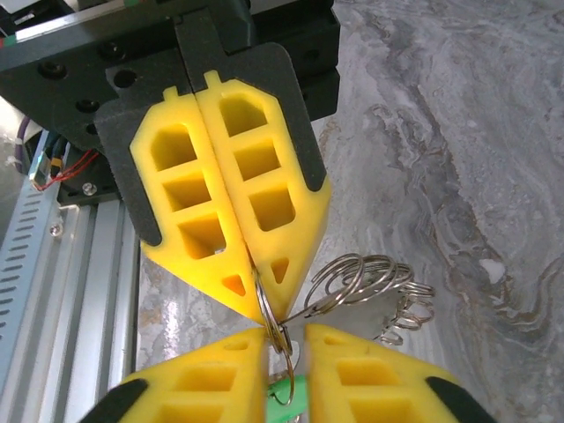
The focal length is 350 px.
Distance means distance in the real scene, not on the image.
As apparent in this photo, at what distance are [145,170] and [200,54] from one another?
0.108 ft

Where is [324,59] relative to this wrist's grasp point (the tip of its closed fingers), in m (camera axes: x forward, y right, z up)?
(0.034, 0.014, 0.092)

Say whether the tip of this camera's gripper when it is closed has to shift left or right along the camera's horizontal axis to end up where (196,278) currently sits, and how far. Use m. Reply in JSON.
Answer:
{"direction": "left", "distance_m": 0.023}

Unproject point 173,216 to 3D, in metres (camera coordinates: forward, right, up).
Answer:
(0.087, -0.028, -0.001)

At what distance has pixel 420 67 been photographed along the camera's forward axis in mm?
446

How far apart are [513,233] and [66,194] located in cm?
43.0

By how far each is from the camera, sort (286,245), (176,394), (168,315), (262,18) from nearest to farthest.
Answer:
(176,394), (286,245), (262,18), (168,315)

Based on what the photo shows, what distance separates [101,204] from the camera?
353 mm

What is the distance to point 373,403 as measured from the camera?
0.192ft

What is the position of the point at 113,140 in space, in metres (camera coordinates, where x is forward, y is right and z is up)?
(0.088, -0.044, 0.018)

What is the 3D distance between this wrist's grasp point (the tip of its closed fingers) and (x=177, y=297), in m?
0.214

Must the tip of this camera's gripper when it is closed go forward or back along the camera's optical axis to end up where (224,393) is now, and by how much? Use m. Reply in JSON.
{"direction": "back", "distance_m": 0.033}

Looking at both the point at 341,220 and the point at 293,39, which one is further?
the point at 341,220

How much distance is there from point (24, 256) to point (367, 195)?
1.085ft

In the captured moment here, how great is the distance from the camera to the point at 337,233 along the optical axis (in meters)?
0.311

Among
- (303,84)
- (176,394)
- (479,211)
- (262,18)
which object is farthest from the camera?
(479,211)

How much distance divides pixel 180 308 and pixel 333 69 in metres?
0.224

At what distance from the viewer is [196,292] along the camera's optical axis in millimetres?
287

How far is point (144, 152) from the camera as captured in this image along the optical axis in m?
0.087

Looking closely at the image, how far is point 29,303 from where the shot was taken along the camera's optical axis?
11.52 inches

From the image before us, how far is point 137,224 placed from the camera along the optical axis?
87mm

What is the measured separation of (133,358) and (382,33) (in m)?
0.516

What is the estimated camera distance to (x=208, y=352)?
0.247 ft

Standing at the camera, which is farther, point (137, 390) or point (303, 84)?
point (303, 84)

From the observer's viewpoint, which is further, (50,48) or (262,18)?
(262,18)

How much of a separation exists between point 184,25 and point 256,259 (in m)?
0.063

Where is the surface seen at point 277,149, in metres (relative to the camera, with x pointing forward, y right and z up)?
(0.088, -0.002, 0.016)
